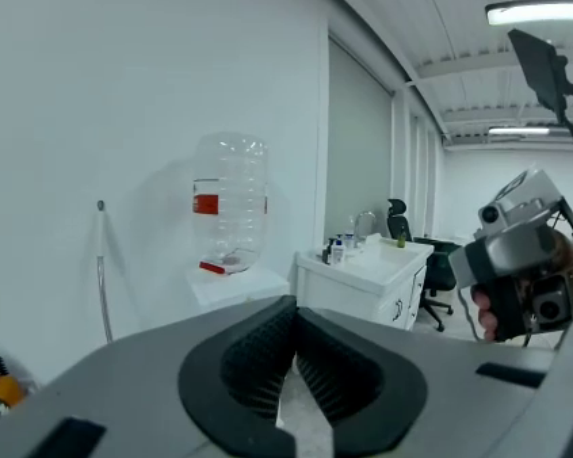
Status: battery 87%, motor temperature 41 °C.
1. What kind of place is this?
A white-walled indoor room
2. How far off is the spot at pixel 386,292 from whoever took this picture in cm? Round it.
79 centimeters
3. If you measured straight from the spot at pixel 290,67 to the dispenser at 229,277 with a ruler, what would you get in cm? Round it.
110 centimeters
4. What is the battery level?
The battery level is 87%.
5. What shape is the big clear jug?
It is roughly cylindrical with ridged sides.
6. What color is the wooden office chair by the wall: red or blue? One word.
Black
